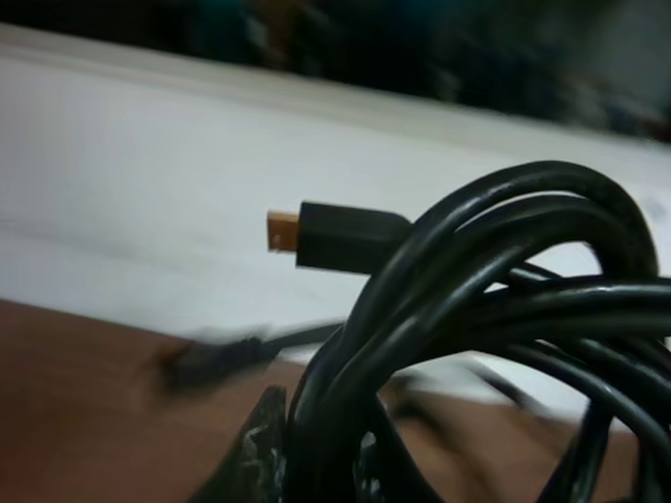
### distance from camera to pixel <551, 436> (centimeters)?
64.0 centimeters

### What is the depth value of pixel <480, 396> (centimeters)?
67.3 centimeters

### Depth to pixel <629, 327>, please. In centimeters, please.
8.0 centimeters

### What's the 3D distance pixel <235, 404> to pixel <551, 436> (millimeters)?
443 millimeters

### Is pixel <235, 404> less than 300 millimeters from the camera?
No

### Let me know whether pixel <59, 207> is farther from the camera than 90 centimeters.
No

